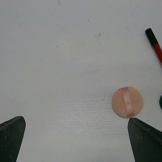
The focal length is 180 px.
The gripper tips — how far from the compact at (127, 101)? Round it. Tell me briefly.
The Euclidean distance from the gripper fingertips to the compact at (127, 101) is 8 inches.
